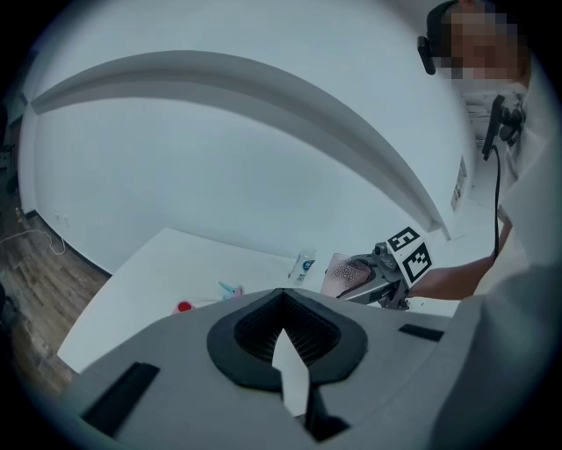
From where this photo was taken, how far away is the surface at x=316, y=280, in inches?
24.1

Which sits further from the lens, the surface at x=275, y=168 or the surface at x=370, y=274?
surface at x=275, y=168

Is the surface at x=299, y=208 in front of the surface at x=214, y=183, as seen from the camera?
No

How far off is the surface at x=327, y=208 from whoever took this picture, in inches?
27.0

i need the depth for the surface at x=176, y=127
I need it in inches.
16.4

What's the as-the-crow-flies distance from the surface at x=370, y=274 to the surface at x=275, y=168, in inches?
21.0

